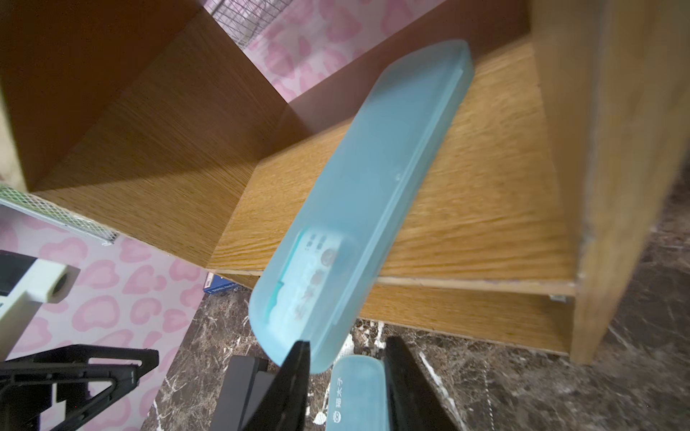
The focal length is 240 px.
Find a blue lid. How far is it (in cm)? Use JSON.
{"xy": [312, 288], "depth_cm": 12.9}
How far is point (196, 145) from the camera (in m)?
0.277
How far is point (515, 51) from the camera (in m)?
0.147
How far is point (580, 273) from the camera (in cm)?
7.7
